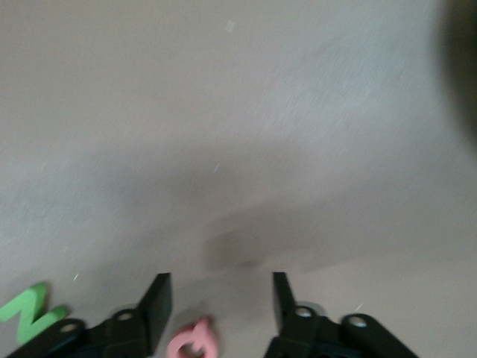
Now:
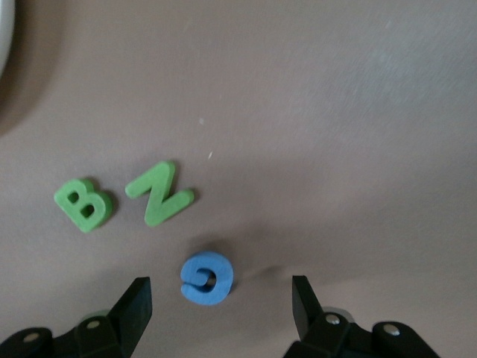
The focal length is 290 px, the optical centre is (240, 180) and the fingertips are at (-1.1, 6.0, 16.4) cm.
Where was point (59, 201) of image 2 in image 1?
out of view
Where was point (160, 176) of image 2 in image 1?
[28, 301]
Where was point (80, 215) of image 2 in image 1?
out of view
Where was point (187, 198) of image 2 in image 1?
[54, 317]
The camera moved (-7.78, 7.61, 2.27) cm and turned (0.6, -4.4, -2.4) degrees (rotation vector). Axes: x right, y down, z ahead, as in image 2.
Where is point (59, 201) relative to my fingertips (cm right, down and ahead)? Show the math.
Same point in image 1: out of view, so can't triangulate
Depth ≈ 18.0 cm
Right of the camera = (x - centre x) × depth / focal length = (59 - 240) × 18.0 / 290 = -11.2 cm
Down from the camera = (y - centre y) × depth / focal length = (201 - 180) × 18.0 / 290 = 1.3 cm
From the fingertips = (right, down, depth) - fingertips = (-11.2, 1.3, 18.0) - (-1.1, 6.0, 16.4) = (-10.1, -4.7, 1.6) cm
Between the fingers? no
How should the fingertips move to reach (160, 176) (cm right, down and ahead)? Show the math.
Same point in image 1: (28, 301)
Lens distortion: small
Corrected for the turn = (28, 301) rotated by (-0.6, 4.4, 2.4) degrees = (55, 290)
Shift in y = 290 - 176 = 114 px
Pixels from centre = 290 - 180 = 110 px
Depth = (focal length × move down - pixels from centre × move ahead) / shift = (290 × 7.61 - 110 × 2.27) / 114 = (2206.9 - 249.7) / 114 = 1957.2 / 114 = 17.2 cm
Right of the camera = (x - centre x) × depth / focal length = (160 - 240) × 17.2 / 290 = -4.7 cm
Down from the camera = (y - centre y) × depth / focal length = (176 - 180) × 17.2 / 290 = -0.2 cm
From the fingertips = (right, down, depth) - fingertips = (-4.7, -0.2, 17.2) - (-1.1, 6.0, 16.4) = (-3.6, -6.2, 0.8) cm
Between the fingers? no
